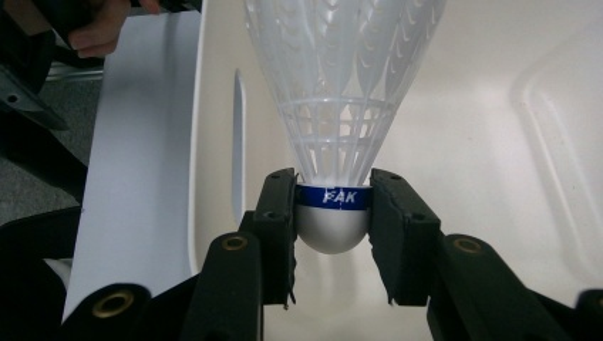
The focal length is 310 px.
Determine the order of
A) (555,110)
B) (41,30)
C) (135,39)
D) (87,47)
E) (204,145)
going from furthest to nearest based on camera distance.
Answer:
1. (135,39)
2. (555,110)
3. (87,47)
4. (41,30)
5. (204,145)

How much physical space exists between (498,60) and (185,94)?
0.873ft

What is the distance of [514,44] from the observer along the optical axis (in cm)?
22.6

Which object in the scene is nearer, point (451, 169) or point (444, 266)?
point (444, 266)

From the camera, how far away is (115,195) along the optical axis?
257mm

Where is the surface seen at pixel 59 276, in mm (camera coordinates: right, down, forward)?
(-268, 117, 339)

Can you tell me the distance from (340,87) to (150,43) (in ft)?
1.022

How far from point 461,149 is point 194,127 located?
0.722 feet

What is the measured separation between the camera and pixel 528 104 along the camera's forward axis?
255 millimetres

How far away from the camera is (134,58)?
303 millimetres

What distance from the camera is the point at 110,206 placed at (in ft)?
0.833

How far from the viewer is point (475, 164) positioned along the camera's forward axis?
0.801 feet

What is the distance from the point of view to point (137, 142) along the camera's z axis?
0.895 feet

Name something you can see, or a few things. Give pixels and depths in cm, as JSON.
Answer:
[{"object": "white plastic shuttlecock", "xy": [342, 85], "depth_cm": 6.4}]

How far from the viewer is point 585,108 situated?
227 mm

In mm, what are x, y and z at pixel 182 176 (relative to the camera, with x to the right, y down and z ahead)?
(-99, 5, 260)

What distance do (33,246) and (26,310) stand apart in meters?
0.138

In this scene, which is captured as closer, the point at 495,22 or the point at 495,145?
the point at 495,22
